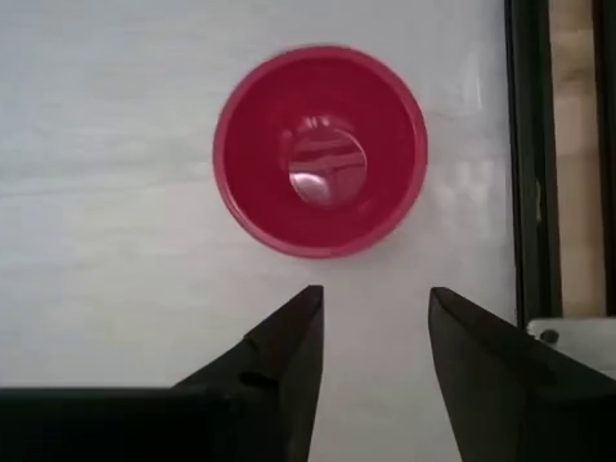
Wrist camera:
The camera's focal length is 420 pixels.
Measured from the camera, point <472, 189> is 28 centimetres away.
The magenta-pink bowl at <320, 152> is at a depth of 29 centimetres.
For point <518, 201> versus point <269, 368>, the deeper object is point <518, 201>.
In the real scene, the magenta-pink bowl at <320, 152> and point <518, 201> are separated by 14 centimetres, point to point.
From where the picture was taken, point <427, 406> is about 27 centimetres away.
The 3D distance between point <337, 336> and point <472, 189> comes to 14 centimetres.
The distance of point <533, 317> from point <386, 92> is about 17 centimetres.
The depth of point <386, 92> is 25 centimetres.
